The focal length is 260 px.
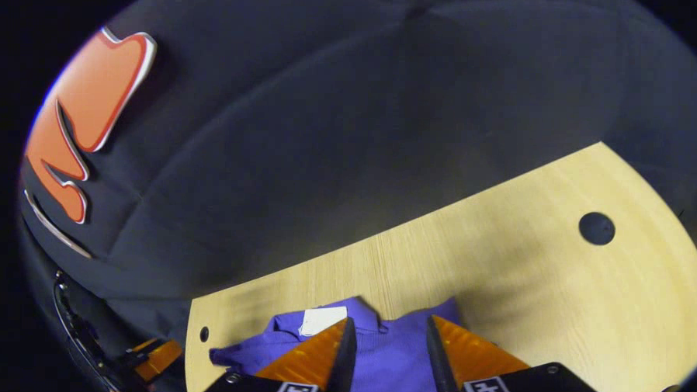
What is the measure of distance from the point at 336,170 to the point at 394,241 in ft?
0.611

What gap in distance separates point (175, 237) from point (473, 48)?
0.433 meters

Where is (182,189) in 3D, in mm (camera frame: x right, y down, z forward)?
(-185, -13, 232)

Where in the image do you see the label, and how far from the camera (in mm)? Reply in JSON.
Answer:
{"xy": [321, 320], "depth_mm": 320}

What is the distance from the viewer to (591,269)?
0.581 ft

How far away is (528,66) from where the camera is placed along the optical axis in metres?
0.156

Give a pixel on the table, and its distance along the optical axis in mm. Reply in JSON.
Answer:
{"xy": [582, 304], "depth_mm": 157}

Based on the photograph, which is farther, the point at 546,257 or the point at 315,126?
the point at 546,257

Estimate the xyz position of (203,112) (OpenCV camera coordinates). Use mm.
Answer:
(-120, -80, 169)

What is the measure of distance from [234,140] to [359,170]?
0.130 m

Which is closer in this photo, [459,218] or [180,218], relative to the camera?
[180,218]

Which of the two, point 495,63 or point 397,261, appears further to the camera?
point 397,261

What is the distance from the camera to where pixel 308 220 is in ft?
1.056

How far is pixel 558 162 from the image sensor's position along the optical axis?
288mm

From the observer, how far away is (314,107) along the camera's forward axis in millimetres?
188

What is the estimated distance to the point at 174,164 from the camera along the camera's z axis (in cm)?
20.2

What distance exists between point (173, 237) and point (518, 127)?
0.479 metres

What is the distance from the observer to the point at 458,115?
207 mm

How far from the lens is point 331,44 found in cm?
14.5
